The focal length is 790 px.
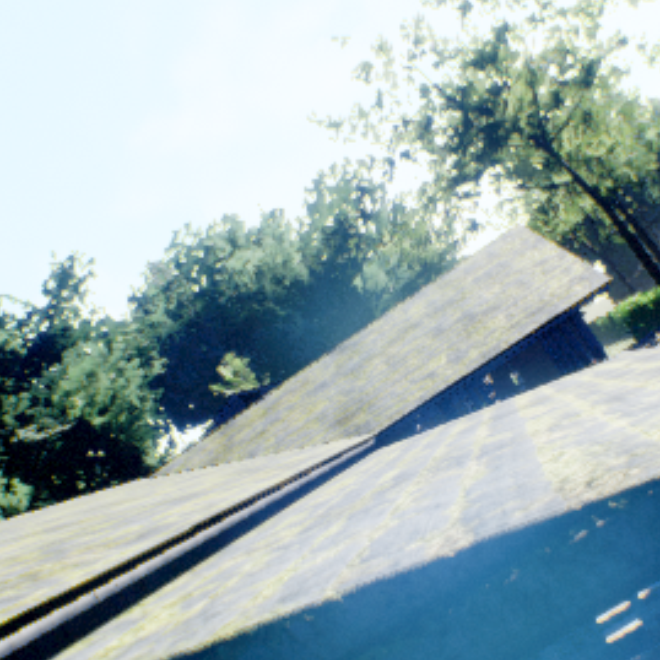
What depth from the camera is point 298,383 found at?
17.7 meters

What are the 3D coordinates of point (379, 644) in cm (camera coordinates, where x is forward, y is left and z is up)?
(225, -15, -94)

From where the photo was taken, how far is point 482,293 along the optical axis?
587 inches

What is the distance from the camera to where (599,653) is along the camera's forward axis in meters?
10.7

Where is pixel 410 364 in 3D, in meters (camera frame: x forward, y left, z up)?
(14.00, -1.50, -0.66)

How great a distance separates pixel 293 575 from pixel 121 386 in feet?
135

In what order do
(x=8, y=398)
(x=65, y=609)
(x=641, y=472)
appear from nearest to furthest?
1. (x=641, y=472)
2. (x=65, y=609)
3. (x=8, y=398)

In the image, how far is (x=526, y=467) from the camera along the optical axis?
332 cm

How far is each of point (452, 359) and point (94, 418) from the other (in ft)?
109

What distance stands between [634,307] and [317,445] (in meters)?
54.2

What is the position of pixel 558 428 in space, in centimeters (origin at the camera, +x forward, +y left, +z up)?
(440, -133, -58)

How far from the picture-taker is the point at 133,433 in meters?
45.5

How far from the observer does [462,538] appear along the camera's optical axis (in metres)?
2.33

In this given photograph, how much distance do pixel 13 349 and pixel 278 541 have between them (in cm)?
4660

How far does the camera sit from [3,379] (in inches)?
1910

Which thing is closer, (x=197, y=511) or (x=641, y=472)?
(x=641, y=472)

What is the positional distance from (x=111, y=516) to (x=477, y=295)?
29.4 feet

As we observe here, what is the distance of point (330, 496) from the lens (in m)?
6.30

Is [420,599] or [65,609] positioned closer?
[420,599]

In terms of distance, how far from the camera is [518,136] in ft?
134

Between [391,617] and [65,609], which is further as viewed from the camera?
[65,609]

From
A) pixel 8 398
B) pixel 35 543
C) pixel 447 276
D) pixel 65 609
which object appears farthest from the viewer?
pixel 8 398

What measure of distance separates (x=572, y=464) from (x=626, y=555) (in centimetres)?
77
